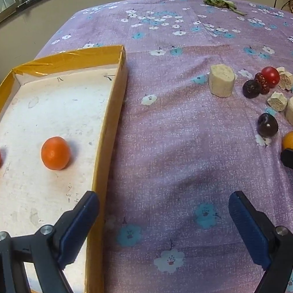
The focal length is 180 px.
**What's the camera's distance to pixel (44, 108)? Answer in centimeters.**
The depth is 23.3 cm.

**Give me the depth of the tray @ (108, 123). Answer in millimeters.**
Approximately 164 mm.

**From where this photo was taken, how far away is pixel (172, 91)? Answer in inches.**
8.2 in, roughly.

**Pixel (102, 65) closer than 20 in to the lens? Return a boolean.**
true

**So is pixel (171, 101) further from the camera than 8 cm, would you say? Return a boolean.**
true

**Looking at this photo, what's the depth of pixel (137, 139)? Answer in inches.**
7.5 in from the camera.

